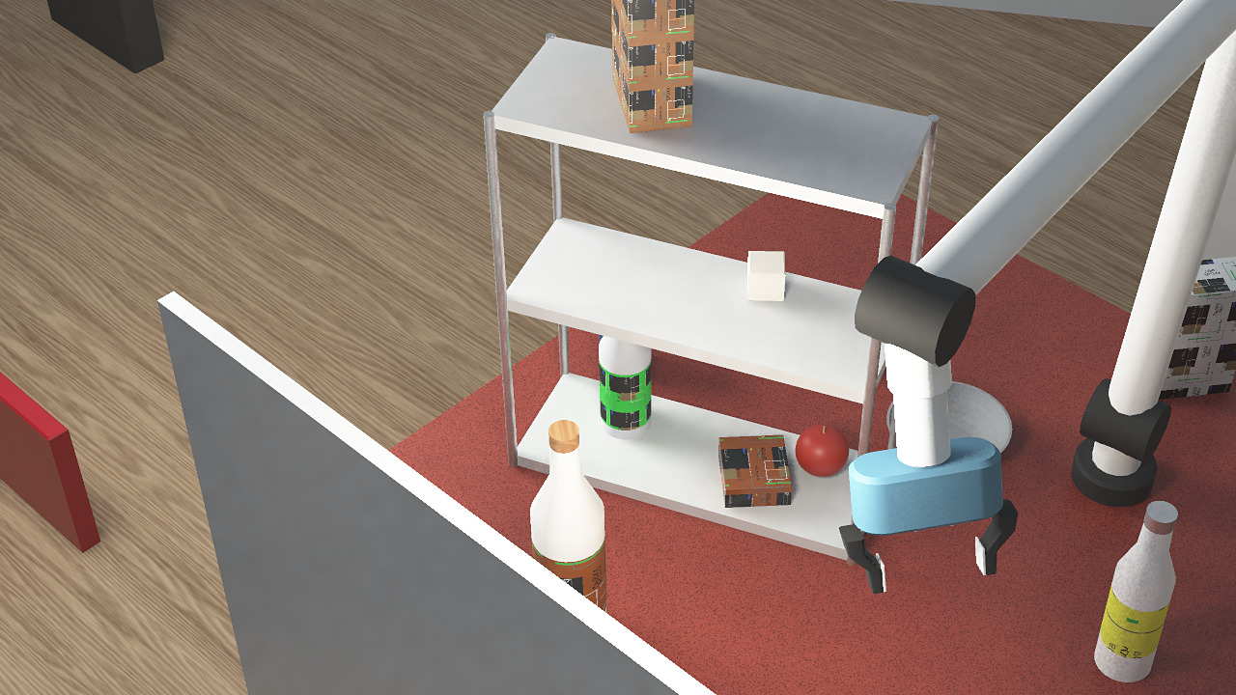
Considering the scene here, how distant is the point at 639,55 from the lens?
1.806 metres

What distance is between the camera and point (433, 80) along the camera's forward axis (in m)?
4.496

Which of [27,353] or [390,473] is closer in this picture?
[390,473]

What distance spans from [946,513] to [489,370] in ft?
7.064

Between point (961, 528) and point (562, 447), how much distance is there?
55.4 cm

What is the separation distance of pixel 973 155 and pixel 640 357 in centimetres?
227.1

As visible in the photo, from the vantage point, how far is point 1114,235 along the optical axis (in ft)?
13.209

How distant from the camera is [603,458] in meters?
2.212

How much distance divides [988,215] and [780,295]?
44.3 centimetres

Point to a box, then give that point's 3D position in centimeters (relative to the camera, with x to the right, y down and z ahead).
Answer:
(754, 471), at (15.7, 14.2, 215.1)

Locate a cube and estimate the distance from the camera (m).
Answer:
[766, 275], 2.022 m

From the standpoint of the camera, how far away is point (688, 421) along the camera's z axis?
2.258 metres

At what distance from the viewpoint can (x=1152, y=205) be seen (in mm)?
4102

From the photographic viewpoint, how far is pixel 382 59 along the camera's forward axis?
4567 mm

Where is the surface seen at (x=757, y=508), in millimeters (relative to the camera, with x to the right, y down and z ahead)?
(160, 184, 2151)

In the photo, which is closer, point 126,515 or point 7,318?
point 126,515

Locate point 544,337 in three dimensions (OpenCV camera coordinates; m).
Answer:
(-0.150, -0.021, 3.801)

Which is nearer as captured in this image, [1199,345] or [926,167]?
[926,167]

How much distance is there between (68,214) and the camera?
4.122 meters
